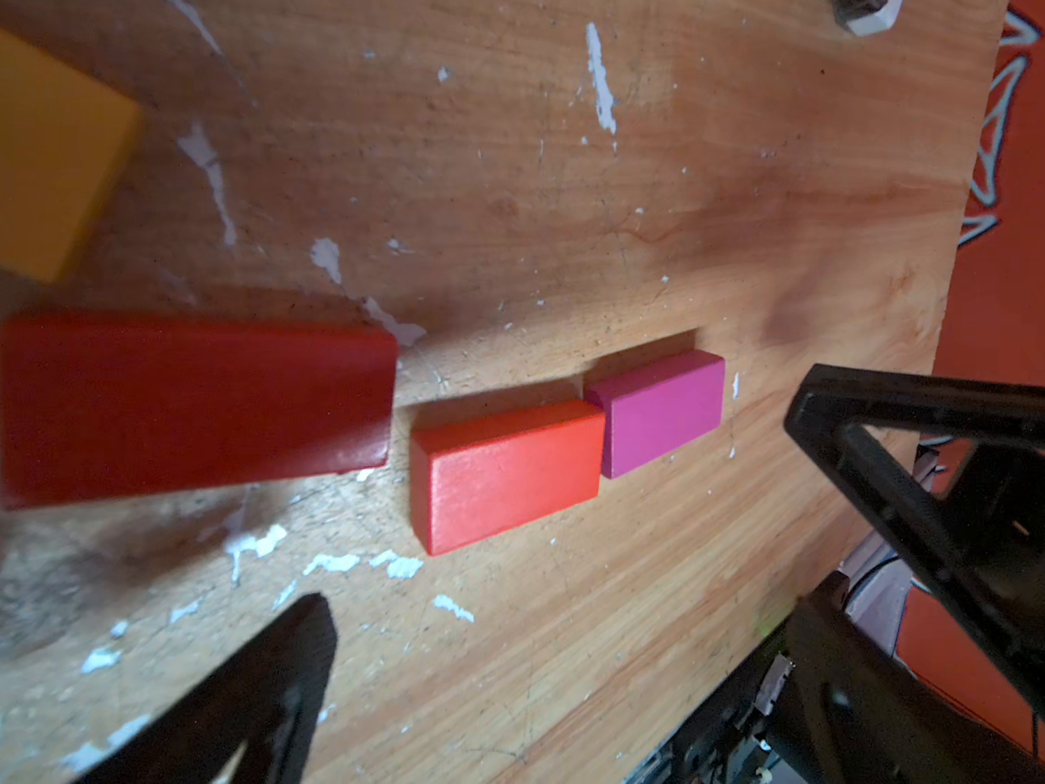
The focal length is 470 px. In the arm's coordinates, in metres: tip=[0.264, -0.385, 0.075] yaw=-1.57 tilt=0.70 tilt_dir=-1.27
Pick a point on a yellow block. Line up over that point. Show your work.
Yellow block: at (8, 138)
Where the gripper would land: (464, 518)
Error right in the picture ~ -0.064 m
Error up in the picture ~ 0.084 m
Picture right, in the arm's axes = (cos(yaw), sin(yaw)) = (cos(-1.57), sin(-1.57)) = (0.001, -1.000)
Picture up, in the arm's axes = (-sin(yaw), cos(yaw)) = (1.000, 0.001)
Move = error right * picture right + error up * picture up = -0.064 * (0.001, -1.000) + 0.084 * (1.000, 0.001) = (0.084, 0.064) m
Target = tip + move = (0.264, -0.385) + (0.084, 0.064) = (0.348, -0.321) m
Distance to move = sqrt(0.084**2 + 0.064**2) = 0.106 m
Lined up before moving (within 0.02 m)? 0.106 >= 0.02, so no
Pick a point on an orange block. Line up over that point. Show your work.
Orange block: at (502, 471)
Where the gripper would land: (464, 518)
Error right in the picture ~ 0.012 m
Error up in the picture ~ 0.009 m
Picture right, in the arm's axes = (cos(yaw), sin(yaw)) = (cos(-1.57), sin(-1.57)) = (0.001, -1.000)
Picture up, in the arm's axes = (-sin(yaw), cos(yaw)) = (1.000, 0.001)
Move = error right * picture right + error up * picture up = 0.012 * (0.001, -1.000) + 0.009 * (1.000, 0.001) = (0.009, -0.012) m
Target = tip + move = (0.264, -0.385) + (0.009, -0.012) = (0.273, -0.397) m
Distance to move = sqrt(0.009**2 + (-0.012)**2) = 0.015 m
Lined up before moving (within 0.02 m)? 0.015 < 0.02, so yes
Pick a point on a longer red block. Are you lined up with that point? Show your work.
Longer red block: at (143, 403)
Where the gripper would land: (464, 518)
Error right in the picture ~ -0.057 m
Error up in the picture ~ 0.045 m
Picture right, in the arm's axes = (cos(yaw), sin(yaw)) = (cos(-1.57), sin(-1.57)) = (0.001, -1.000)
Picture up, in the arm's axes = (-sin(yaw), cos(yaw)) = (1.000, 0.001)
Move = error right * picture right + error up * picture up = -0.057 * (0.001, -1.000) + 0.045 * (1.000, 0.001) = (0.045, 0.057) m
Target = tip + move = (0.264, -0.385) + (0.045, 0.057) = (0.309, -0.328) m
Distance to move = sqrt(0.045**2 + 0.057**2) = 0.073 m
Lined up (within 0.02 m)? 0.073 >= 0.02, so no
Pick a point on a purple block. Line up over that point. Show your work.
Purple block: at (660, 403)
Where the gripper would land: (464, 518)
Error right in the picture ~ 0.075 m
Error up in the picture ~ 0.013 m
Picture right, in the arm's axes = (cos(yaw), sin(yaw)) = (cos(-1.57), sin(-1.57)) = (0.001, -1.000)
Picture up, in the arm's axes = (-sin(yaw), cos(yaw)) = (1.000, 0.001)
Move = error right * picture right + error up * picture up = 0.075 * (0.001, -1.000) + 0.013 * (1.000, 0.001) = (0.013, -0.075) m
Target = tip + move = (0.264, -0.385) + (0.013, -0.075) = (0.277, -0.460) m
Distance to move = sqrt(0.013**2 + (-0.075)**2) = 0.076 m
Lined up before moving (within 0.02 m)? 0.076 >= 0.02, so no
